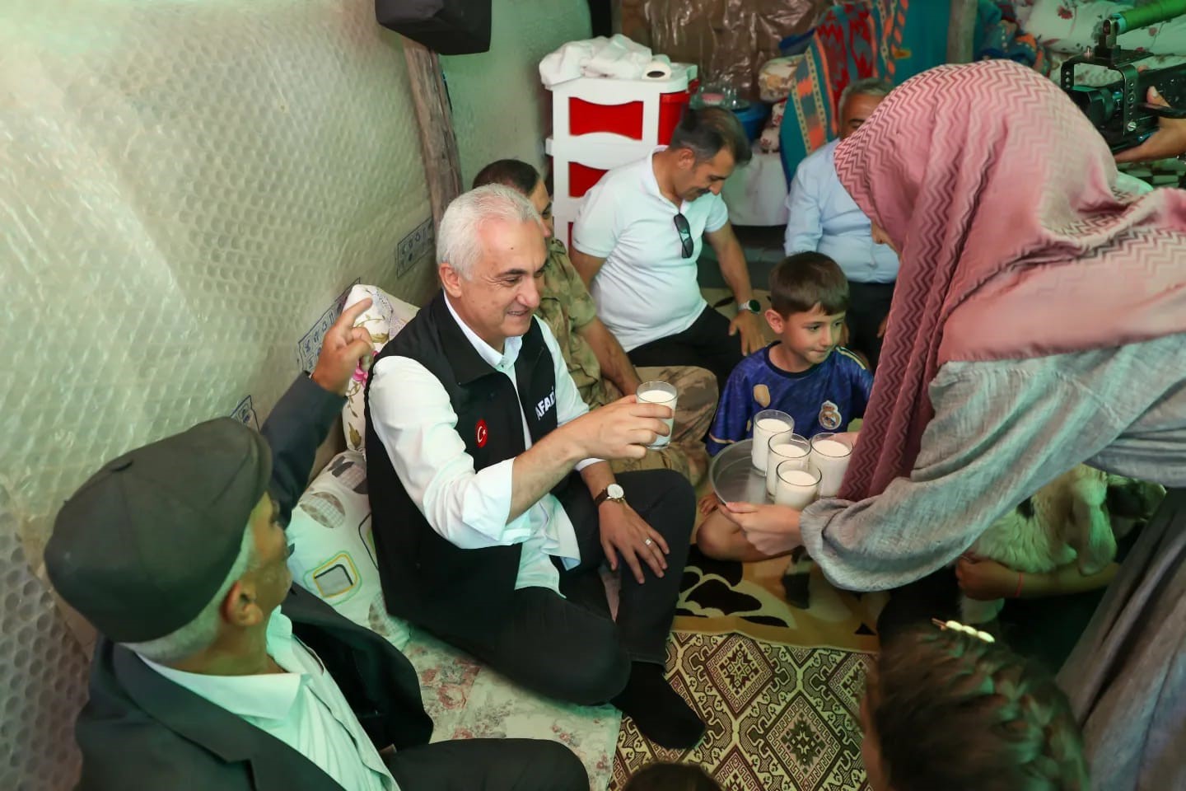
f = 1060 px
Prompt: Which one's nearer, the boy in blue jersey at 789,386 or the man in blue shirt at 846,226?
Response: the boy in blue jersey

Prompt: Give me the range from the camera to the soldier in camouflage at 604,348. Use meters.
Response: roughly 2.24m

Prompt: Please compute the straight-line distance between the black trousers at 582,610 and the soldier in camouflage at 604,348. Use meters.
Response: roughly 0.66m

